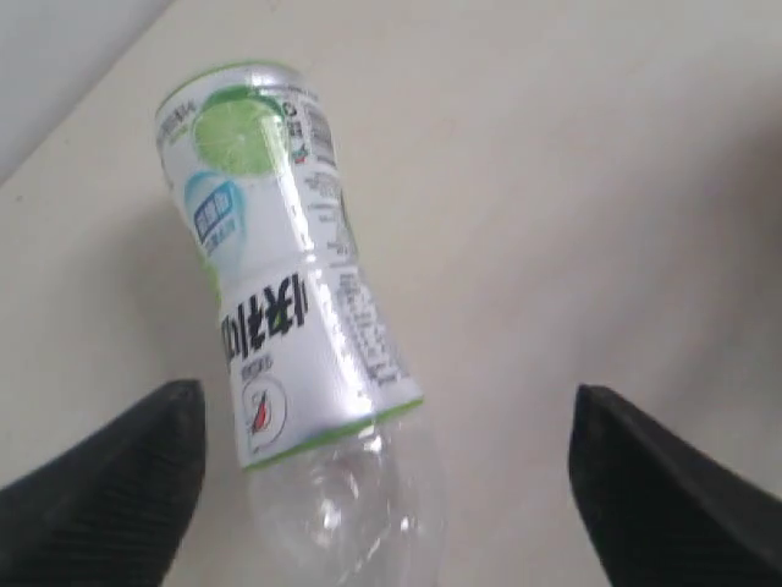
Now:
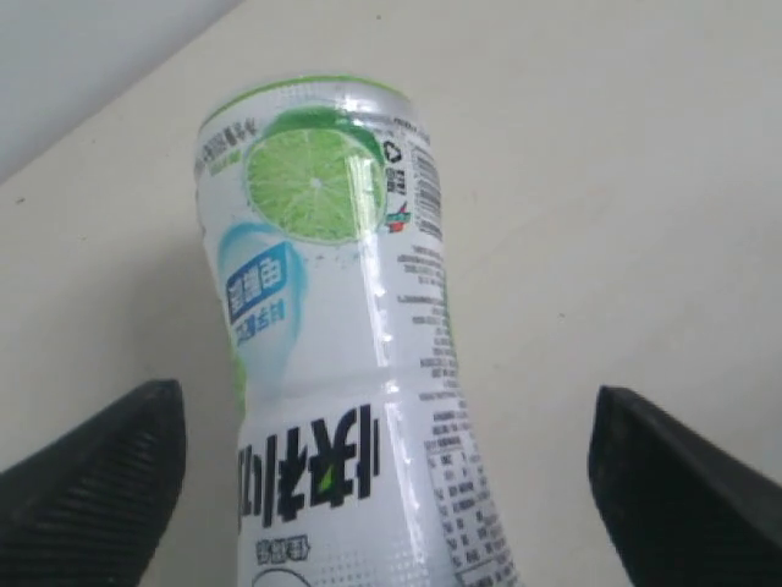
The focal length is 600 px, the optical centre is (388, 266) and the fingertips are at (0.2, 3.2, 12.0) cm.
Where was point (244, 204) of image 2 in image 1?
[196, 160]
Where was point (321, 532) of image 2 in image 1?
[278, 350]
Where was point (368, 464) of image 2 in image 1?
[300, 306]
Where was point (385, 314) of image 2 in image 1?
[300, 217]
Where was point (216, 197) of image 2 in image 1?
[177, 159]
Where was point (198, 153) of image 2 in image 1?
[157, 132]
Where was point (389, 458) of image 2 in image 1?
[313, 300]
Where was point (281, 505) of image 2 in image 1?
[252, 343]
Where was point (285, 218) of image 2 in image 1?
[225, 164]
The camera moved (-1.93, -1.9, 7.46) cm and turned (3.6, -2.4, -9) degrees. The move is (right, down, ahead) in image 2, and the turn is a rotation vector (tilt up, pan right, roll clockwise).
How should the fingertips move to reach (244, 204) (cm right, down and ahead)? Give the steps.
Same point in image 1: (196, 160)
Lens distortion: small
Without the rotation = (196, 160) rotated by (-3.6, 2.4, 9) degrees = (241, 173)
Disparity in y = 173 - 204 = -31 px
Pixels from centre = 173 - 266 = -93 px
Depth = (focal length * move down - pixels from centre * move ahead) / disparity = (600 * (-1.9) - (-93) * 7.46) / (-31) = (-1140 - (-693.78)) / (-31) = -446.22 / (-31) = 14.4 cm
Right of the camera = (x - centre x) * depth / focal length = (244 - 388) * 14.4 / 600 = -3.5 cm
Down from the camera = (y - centre y) * depth / focal length = (204 - 266) * 14.4 / 600 = -1.5 cm
Offset = (right, down, depth) - fingertips = (-3.5, -1.5, 14.4) - (0.2, 3.2, 12.0) = (-3.7, -4.7, 2.4) cm
Would closing now pinch that exact spot? no
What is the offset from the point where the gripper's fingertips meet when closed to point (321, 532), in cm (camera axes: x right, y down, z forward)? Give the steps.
Same point in image 1: (278, 350)
Lens distortion: small
Without the rotation = (278, 350) rotated by (-3.6, 2.4, 9) degrees = (288, 372)
Disparity in y = 372 - 532 = -160 px
Pixels from centre = 372 - 266 = 106 px
Depth = (focal length * move down - pixels from centre * move ahead) / disparity = (600 * (-1.9) - 106 * 7.46) / (-160) = (-1140 - 790.76) / (-160) = -1930.76 / (-160) = 12.1 cm
Right of the camera = (x - centre x) * depth / focal length = (321 - 388) * 12.1 / 600 = -1.4 cm
Down from the camera = (y - centre y) * depth / focal length = (532 - 266) * 12.1 / 600 = 5.4 cm
Offset = (right, down, depth) - fingertips = (-1.4, 5.4, 12.1) - (0.2, 3.2, 12.0) = (-1.6, 2.2, 0.1) cm
Would closing now pinch that exact spot? no
